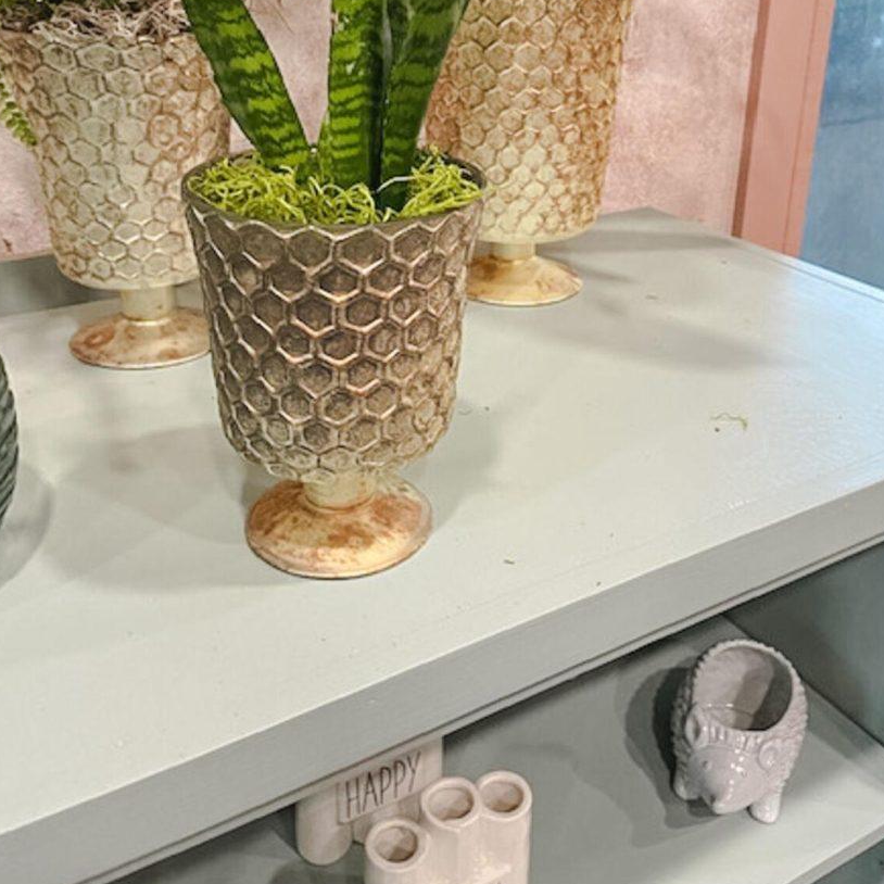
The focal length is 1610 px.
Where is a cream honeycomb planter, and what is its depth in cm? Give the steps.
Position in the image: (337, 373)
Edge pixels: (328, 228), (344, 577)
Size in pixels = √((344 − 328)² + (577 − 228)²) = 349 px
Actual size ≈ 17.6 cm
Distance = focal length × actual size ÷ size in pixels = 1610 × 17.6 ÷ 349 = 81.2 cm
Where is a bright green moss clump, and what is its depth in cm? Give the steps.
Position in the image: (326, 196)
Edge pixels: (193, 188), (480, 193)
Size in pixels = √((480 − 193)² + (193 − 188)²) = 287 px
Actual size ≈ 14.6 cm
Distance = focal length × actual size ÷ size in pixels = 1610 × 14.6 ÷ 287 = 81.9 cm
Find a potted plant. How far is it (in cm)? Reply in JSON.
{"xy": [363, 189], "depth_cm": 81.0}
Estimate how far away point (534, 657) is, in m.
0.85
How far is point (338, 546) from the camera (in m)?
0.88
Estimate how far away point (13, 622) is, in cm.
84.4
